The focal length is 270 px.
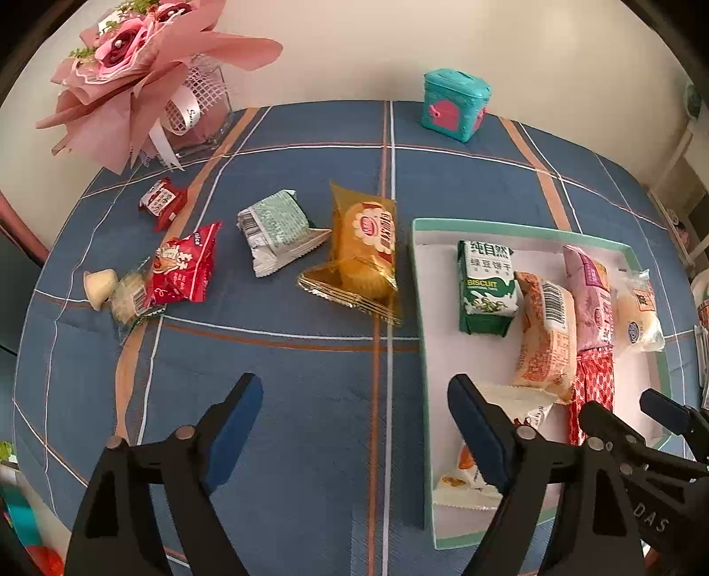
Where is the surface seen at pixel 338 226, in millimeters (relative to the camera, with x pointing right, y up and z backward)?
(-10, 53, -179)

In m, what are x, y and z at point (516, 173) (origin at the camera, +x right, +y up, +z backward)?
(0.200, 0.160, -0.263)

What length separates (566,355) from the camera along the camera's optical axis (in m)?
0.135

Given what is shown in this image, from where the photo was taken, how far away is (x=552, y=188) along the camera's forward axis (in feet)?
0.837

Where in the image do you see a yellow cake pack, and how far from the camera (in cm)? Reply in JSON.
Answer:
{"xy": [364, 252], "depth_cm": 16.6}

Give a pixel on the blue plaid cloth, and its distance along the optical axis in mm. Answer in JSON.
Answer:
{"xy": [288, 399], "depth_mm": 174}

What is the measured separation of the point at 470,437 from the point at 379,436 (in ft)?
0.315

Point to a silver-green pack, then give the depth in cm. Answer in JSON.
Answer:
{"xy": [277, 230], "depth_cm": 20.2}

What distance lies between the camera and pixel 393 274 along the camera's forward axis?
174 mm

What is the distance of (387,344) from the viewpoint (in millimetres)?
188

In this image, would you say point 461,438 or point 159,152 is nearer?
point 461,438

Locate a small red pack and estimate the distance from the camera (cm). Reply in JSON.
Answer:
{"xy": [162, 201], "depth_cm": 23.6}

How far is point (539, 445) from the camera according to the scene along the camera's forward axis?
57 mm

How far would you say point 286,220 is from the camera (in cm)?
20.8

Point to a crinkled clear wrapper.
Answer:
[131, 296]

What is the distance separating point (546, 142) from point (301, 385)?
0.508 m

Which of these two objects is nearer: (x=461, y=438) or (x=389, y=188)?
(x=461, y=438)

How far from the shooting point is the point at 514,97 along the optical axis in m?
0.297

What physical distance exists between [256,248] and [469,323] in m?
0.165

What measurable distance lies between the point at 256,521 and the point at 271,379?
4.26 inches

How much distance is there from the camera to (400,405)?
0.557ft

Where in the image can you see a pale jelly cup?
(100, 287)

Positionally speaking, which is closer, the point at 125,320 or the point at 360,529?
the point at 360,529
